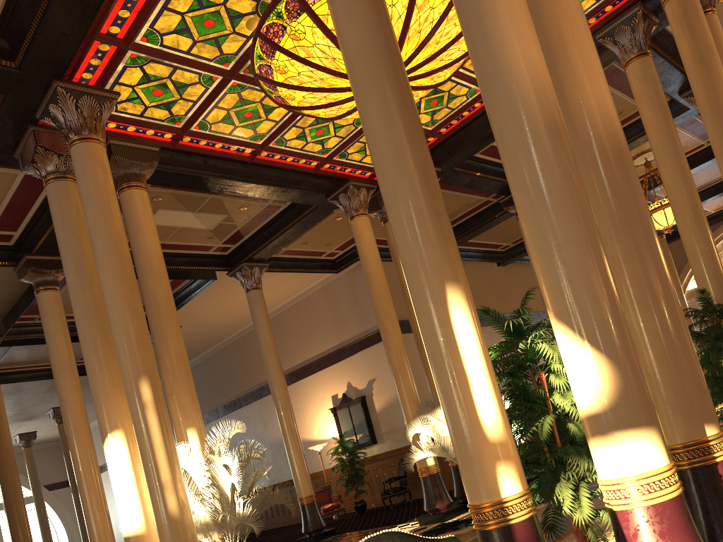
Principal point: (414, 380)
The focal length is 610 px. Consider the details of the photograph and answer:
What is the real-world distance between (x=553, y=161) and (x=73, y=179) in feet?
20.7

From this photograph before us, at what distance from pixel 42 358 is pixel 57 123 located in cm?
1151

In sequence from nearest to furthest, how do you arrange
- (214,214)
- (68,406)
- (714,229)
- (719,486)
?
1. (719,486)
2. (68,406)
3. (214,214)
4. (714,229)

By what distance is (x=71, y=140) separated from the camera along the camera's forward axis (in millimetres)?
6416

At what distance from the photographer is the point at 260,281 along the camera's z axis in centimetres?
1290

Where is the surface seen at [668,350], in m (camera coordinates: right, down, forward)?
(1.46, -0.17, 3.47)

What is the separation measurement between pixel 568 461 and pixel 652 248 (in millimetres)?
1343

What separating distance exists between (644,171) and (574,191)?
12769 mm

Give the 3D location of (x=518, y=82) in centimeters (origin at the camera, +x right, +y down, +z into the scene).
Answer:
(51, -146, 300)

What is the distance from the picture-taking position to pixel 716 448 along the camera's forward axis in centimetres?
342

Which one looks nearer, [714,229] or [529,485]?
[529,485]

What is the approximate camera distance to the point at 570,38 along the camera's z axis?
367 centimetres

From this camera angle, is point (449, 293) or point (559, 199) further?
point (449, 293)

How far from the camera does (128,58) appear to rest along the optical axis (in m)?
6.62

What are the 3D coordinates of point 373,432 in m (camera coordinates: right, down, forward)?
(-0.91, 1.35, 15.91)

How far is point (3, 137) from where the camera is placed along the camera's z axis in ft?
22.5

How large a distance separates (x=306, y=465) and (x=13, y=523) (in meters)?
5.85

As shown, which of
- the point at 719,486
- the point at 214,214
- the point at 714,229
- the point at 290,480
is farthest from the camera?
the point at 714,229

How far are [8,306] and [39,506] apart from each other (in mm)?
13816

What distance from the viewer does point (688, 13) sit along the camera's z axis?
6.79m

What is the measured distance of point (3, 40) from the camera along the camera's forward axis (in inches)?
231

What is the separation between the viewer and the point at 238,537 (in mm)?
6944
